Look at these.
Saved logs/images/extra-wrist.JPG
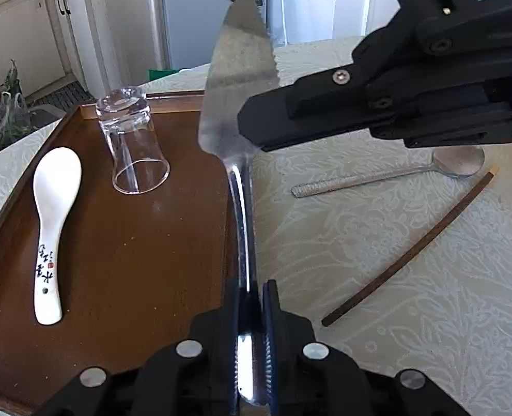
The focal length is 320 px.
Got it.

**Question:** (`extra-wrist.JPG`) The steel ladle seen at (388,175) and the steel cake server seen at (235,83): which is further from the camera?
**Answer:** steel ladle

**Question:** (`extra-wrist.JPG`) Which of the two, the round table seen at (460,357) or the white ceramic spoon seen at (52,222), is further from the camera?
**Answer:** white ceramic spoon

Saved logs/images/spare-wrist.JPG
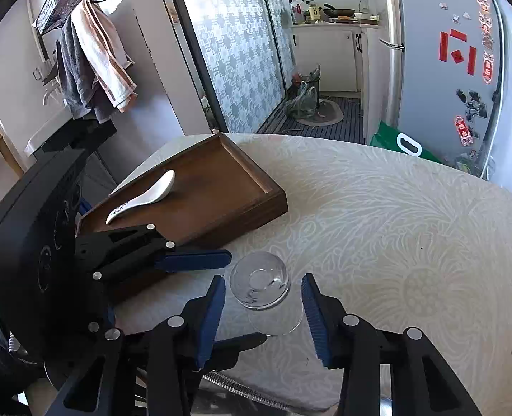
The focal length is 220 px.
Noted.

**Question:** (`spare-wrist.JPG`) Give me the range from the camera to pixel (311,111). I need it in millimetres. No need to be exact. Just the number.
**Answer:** 1539

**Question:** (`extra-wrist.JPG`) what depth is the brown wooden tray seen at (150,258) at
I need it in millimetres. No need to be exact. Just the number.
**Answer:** 179

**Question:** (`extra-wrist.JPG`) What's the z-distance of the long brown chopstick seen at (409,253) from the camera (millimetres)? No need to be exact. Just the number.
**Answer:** 188

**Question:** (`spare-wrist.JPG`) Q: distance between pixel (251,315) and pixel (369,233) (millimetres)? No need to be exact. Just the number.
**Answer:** 129

